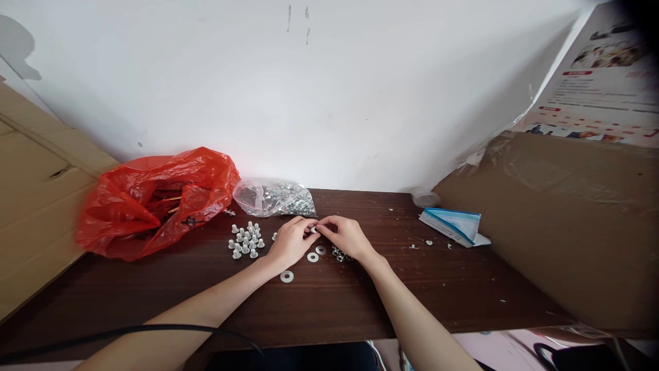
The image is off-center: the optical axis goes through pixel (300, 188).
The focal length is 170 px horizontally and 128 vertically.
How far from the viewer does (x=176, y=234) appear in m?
0.288

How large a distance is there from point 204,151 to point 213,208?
0.148 metres

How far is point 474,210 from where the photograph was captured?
0.454m

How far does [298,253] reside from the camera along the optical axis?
10.71 inches

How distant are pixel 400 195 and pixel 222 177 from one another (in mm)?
527

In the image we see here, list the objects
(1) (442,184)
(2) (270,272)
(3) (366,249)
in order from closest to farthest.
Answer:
(2) (270,272)
(3) (366,249)
(1) (442,184)

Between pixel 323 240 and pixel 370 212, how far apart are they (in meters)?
0.186

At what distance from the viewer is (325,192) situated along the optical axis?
1.645 feet

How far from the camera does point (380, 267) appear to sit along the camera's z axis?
24.9 cm

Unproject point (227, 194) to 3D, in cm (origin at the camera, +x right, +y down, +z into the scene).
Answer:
(-14.5, 1.7, 32.9)

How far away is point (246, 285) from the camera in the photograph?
0.716 feet

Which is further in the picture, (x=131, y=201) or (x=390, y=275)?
(x=131, y=201)

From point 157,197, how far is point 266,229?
0.285 meters

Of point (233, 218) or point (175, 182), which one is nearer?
point (233, 218)

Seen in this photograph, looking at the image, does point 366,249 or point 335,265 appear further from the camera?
point 335,265

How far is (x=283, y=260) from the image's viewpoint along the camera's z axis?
25.6cm

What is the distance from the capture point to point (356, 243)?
10.80 inches

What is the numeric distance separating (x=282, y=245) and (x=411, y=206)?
432 millimetres

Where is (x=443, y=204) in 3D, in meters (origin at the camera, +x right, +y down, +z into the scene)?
(0.443, 0.069, 0.516)

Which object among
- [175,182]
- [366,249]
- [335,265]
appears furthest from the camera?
[175,182]

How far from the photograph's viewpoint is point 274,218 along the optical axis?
388 mm

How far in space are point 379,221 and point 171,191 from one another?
53.4 cm

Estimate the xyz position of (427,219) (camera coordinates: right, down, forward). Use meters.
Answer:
(0.324, 0.108, 0.425)
